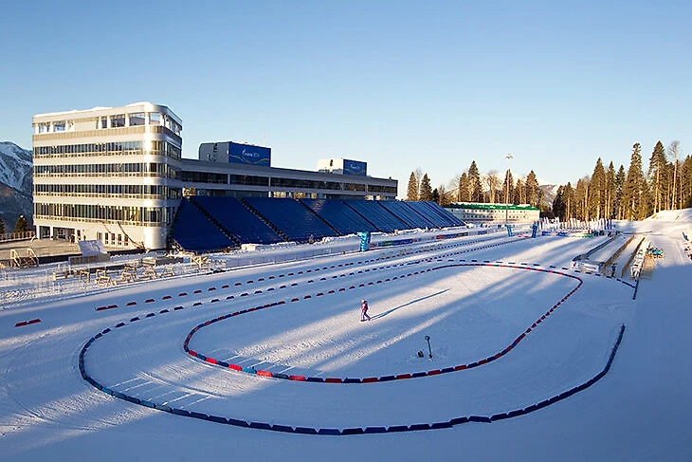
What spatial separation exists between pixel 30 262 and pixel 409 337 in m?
29.1

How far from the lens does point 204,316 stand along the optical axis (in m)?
22.9

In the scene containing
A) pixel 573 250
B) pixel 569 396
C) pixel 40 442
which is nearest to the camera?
pixel 40 442

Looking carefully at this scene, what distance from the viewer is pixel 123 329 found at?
66.2 ft

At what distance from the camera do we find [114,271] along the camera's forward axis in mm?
34375

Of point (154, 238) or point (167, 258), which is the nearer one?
point (167, 258)

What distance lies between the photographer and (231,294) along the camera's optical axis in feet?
92.7

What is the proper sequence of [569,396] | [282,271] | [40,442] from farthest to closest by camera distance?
[282,271] > [569,396] > [40,442]

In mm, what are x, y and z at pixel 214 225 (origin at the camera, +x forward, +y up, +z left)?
(49906, 597, 13772)

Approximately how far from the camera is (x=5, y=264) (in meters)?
33.8

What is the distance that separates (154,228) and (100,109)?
14.6 metres

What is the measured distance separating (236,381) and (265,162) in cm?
5364

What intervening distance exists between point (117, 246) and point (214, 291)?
2202cm

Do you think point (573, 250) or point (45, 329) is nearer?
point (45, 329)

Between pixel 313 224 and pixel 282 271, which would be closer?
pixel 282 271

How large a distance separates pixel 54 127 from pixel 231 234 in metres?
23.7

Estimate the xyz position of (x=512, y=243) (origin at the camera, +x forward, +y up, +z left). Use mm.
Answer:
(68250, -1768, -23865)

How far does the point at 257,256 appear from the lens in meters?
41.2

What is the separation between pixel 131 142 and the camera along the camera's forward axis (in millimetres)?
44781

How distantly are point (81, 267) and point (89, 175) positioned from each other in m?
17.8

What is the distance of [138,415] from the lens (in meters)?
12.2

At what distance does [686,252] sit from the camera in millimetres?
56969

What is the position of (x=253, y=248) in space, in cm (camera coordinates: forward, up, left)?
(4828, -173, 938)
